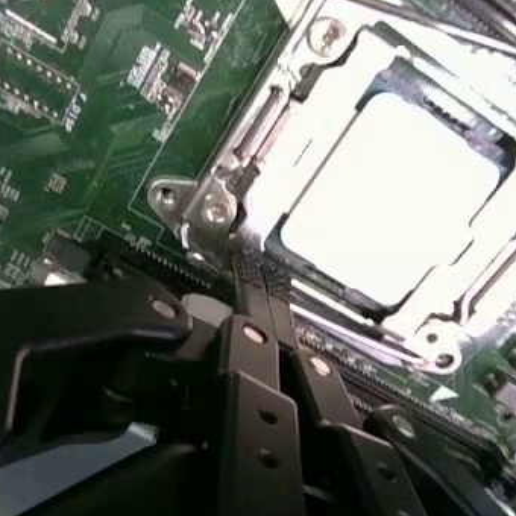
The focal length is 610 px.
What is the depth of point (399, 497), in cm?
8.8
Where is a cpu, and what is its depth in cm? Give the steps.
Position in the image: (395, 199)
Opposite edges: (340, 280), (447, 129)
Apparent size = sqrt((447 - 340)^2 + (280 - 129)^2) = 185 px
Real size: about 4.3 cm
Depth = focal length * real size / apparent size = 610 * 4.3 / 185 = 14.2 cm
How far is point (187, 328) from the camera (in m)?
0.112
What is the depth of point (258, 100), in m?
0.138
